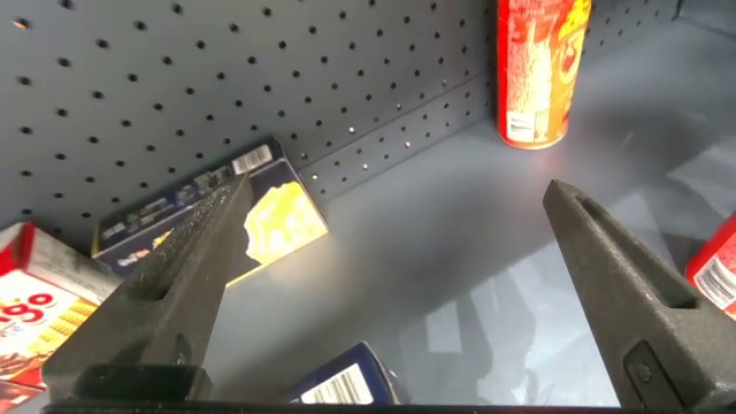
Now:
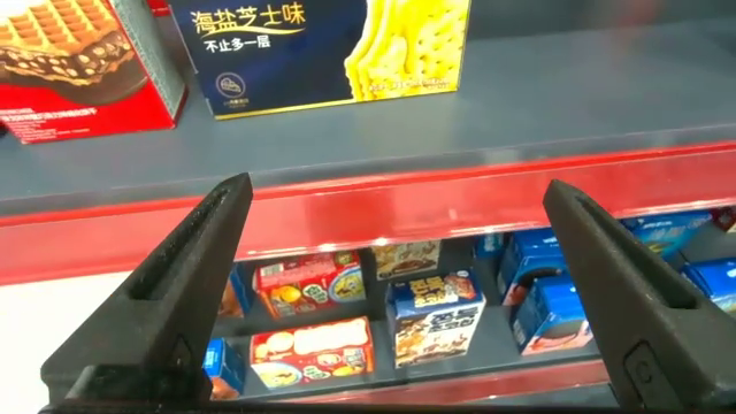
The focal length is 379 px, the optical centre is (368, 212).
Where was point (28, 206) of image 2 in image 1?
out of view
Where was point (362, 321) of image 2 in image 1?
out of view
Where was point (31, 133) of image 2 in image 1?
out of view
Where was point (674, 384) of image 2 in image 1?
on the gripper
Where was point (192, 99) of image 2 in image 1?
out of view
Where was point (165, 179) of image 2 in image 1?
out of view
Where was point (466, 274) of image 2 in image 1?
out of view
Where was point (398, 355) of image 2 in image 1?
out of view
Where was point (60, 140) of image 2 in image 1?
out of view
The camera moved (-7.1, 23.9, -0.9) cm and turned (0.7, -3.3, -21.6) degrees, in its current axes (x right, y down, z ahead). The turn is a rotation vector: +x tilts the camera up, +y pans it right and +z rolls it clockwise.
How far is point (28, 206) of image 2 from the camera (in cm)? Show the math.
Match in image 1: out of view, so can't triangulate
Depth: about 21.3 cm
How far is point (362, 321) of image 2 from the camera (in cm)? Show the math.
Match in image 1: out of view, so can't triangulate
Depth: about 49.3 cm
